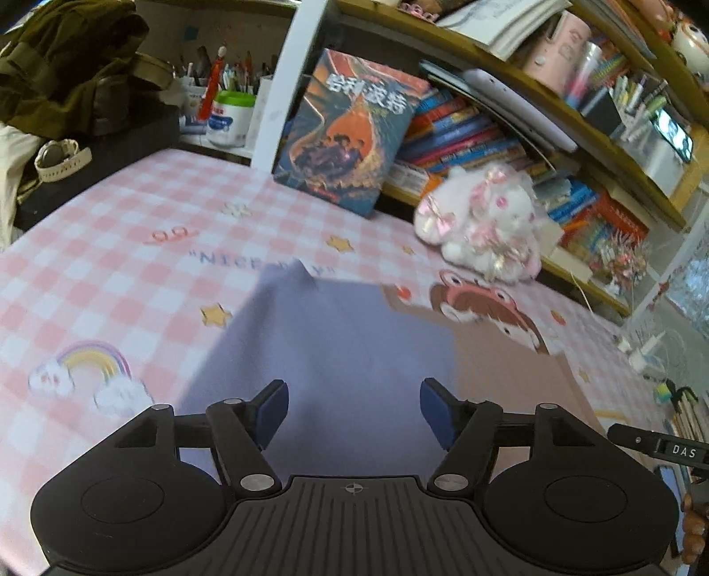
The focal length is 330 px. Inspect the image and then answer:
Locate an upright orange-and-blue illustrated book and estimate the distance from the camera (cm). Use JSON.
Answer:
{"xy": [350, 129], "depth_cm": 43.2}

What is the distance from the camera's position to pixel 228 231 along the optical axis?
0.345 m

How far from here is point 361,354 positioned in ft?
0.855

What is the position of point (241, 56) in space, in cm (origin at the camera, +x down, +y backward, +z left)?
(-55.1, -54.4, 25.0)

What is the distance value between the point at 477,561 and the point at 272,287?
10.15 inches

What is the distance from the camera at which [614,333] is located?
563 millimetres

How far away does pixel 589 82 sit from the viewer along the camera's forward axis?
1.217 feet

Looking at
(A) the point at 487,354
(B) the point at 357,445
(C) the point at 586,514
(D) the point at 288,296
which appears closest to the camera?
(C) the point at 586,514

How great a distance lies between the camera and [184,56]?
1.703ft

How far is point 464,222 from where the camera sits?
43.9cm

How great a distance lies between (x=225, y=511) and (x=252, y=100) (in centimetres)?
62.2

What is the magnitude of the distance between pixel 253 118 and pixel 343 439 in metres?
0.555

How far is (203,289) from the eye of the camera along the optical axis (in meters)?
0.269

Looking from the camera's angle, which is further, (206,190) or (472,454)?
(206,190)

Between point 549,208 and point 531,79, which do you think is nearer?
point 531,79

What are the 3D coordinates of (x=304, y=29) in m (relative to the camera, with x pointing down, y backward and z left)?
(-0.400, -0.350, 0.073)

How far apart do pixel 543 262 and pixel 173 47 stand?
0.977 metres

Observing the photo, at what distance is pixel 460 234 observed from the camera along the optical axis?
0.444 meters
